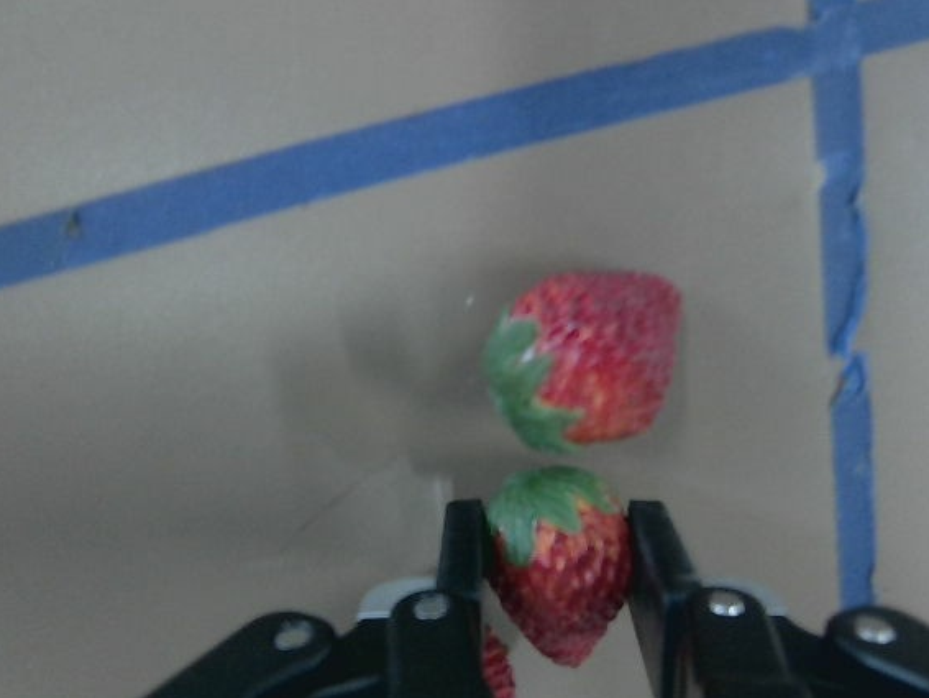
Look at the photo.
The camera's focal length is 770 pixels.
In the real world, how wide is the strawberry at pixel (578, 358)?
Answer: ~1.3 inches
